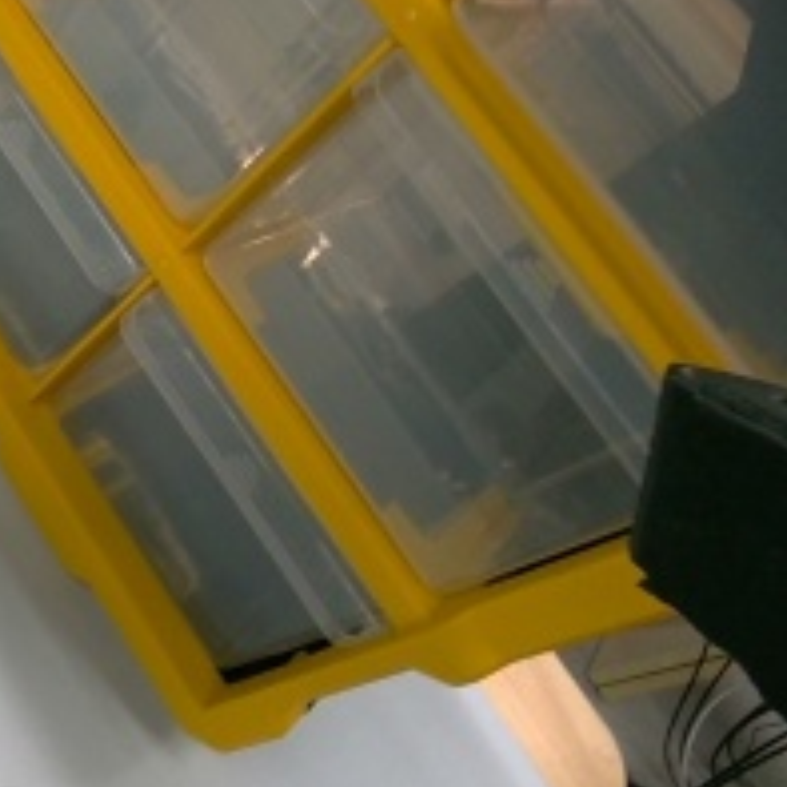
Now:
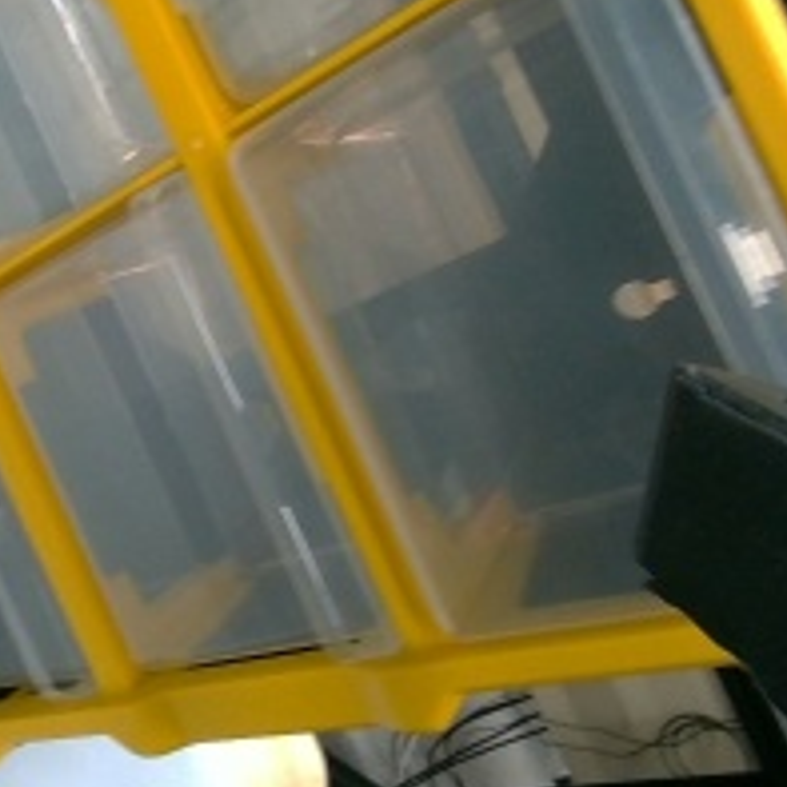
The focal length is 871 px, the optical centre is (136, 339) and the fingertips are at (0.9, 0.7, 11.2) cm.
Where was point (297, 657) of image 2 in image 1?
[603, 546]
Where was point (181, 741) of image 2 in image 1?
[497, 661]
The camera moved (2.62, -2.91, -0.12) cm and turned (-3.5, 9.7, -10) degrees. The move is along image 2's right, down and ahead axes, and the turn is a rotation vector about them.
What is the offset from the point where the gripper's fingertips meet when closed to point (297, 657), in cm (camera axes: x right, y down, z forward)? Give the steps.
Match in image 1: (603, 546)
Lens distortion: small
Without the rotation = (603, 546) rotated by (3.5, -9.7, 10) degrees = (389, 538)
Shift in y = 538 - 657 = -119 px
Pixels from centre = 538 - 339 = 199 px
Depth = (focal length * move down - pixels from centre * move ahead) / shift = (871 * (-2.91) - 199 * (-0.12)) / (-119) = (-2534.61 - (-23.88)) / (-119) = -2510.73 / (-119) = 21.1 cm
Right of the camera = (x - centre x) * depth / focal length = (297 - 136) * 21.1 / 871 = 3.9 cm
Down from the camera = (y - centre y) * depth / focal length = (657 - 339) * 21.1 / 871 = 7.7 cm
Offset = (right, down, depth) - fingertips = (3.9, 7.7, 21.1) - (0.9, 0.7, 11.2) = (3.0, 7.0, 9.9) cm
If I closed now, would that point be between the fingertips? no
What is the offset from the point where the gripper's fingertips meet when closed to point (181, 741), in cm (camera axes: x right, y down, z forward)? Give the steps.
Match in image 1: (497, 661)
Lens distortion: small
Without the rotation = (497, 661) rotated by (3.5, -9.7, 10) degrees = (278, 630)
Shift in y = 630 - 741 = -111 px
Pixels from centre = 630 - 339 = 291 px
Depth = (focal length * move down - pixels from centre * move ahead) / shift = (871 * (-2.91) - 291 * (-0.12)) / (-111) = (-2534.61 - (-34.92)) / (-111) = -2499.69 / (-111) = 22.5 cm
Right of the camera = (x - centre x) * depth / focal length = (181 - 136) * 22.5 / 871 = 1.2 cm
Down from the camera = (y - centre y) * depth / focal length = (741 - 339) * 22.5 / 871 = 10.4 cm
Offset = (right, down, depth) - fingertips = (1.2, 10.4, 22.5) - (0.9, 0.7, 11.2) = (0.3, 9.7, 11.3) cm
If I closed now, would that point be between the fingertips? no
